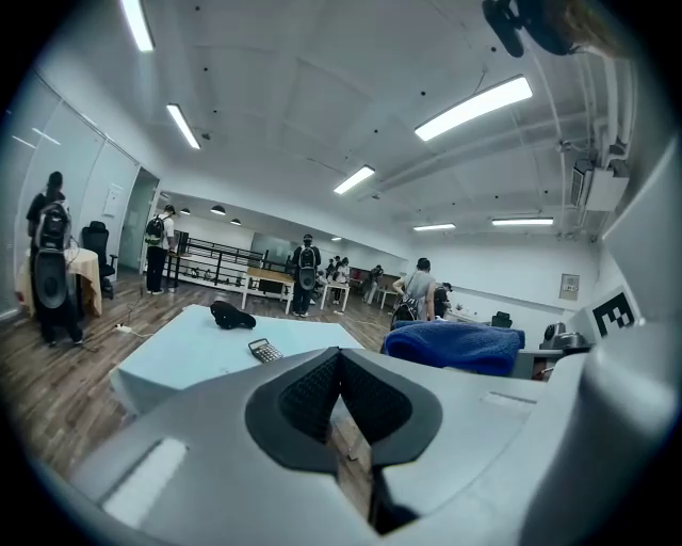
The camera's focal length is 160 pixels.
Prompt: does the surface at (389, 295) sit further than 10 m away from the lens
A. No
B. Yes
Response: A

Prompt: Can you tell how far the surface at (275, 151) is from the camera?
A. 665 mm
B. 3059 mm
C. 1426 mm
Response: B

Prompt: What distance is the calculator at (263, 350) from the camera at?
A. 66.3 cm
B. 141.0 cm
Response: A

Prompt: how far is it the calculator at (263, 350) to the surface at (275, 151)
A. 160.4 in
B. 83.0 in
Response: A

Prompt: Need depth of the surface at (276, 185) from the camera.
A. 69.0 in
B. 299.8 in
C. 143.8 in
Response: C

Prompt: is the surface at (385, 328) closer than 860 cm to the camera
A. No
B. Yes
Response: B

